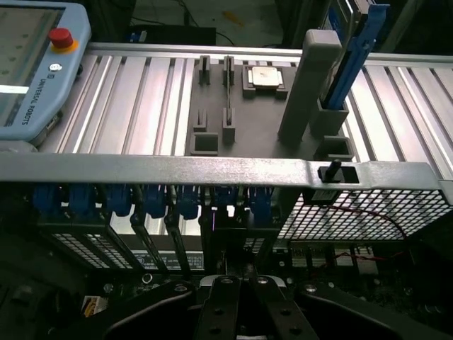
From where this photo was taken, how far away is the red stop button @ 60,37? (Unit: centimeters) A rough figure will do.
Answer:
39 centimeters.
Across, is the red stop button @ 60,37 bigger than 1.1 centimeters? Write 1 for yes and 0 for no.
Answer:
1
